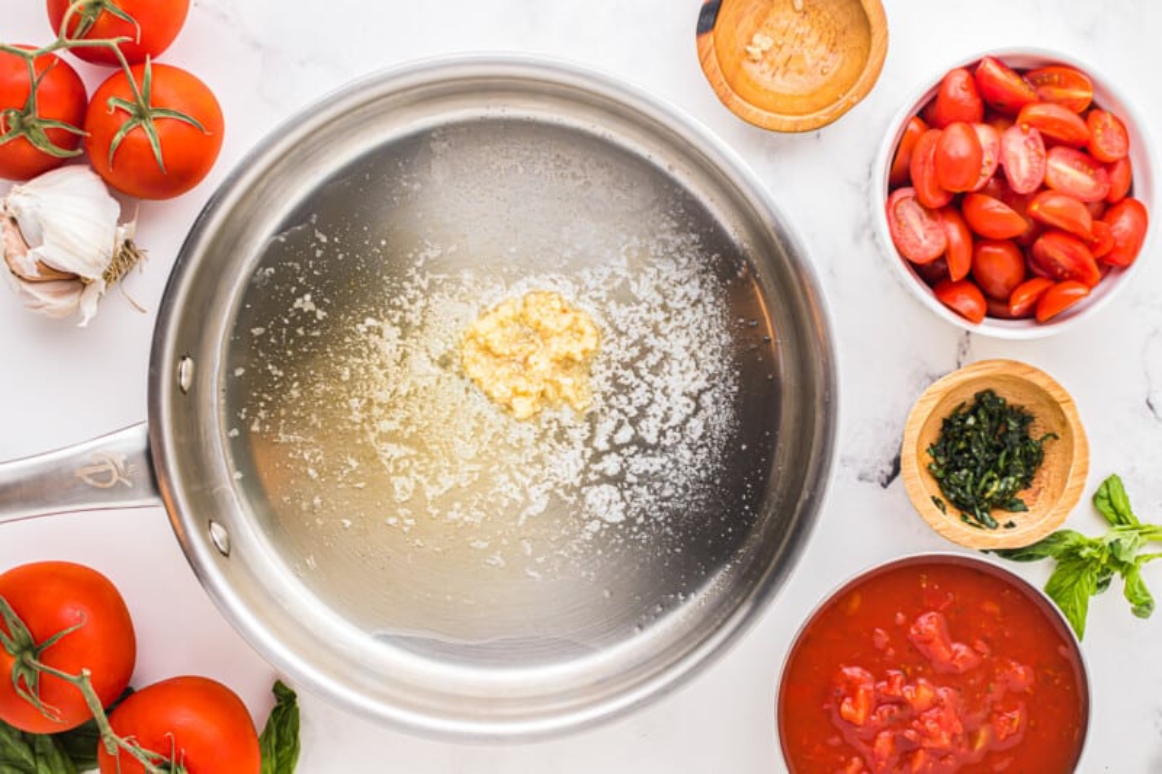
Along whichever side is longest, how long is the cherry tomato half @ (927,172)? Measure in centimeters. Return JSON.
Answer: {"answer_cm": 3.2}
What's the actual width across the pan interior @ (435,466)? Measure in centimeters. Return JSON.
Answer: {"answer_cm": 30.0}
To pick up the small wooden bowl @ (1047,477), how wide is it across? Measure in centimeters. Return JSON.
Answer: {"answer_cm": 8.1}
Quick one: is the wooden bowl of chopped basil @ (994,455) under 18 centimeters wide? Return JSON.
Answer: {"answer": true}
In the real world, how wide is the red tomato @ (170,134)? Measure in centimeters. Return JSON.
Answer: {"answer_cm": 5.9}
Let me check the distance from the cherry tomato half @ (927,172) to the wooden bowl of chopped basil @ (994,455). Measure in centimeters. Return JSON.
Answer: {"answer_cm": 12.7}
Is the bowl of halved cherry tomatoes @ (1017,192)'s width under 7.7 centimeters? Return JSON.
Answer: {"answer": false}
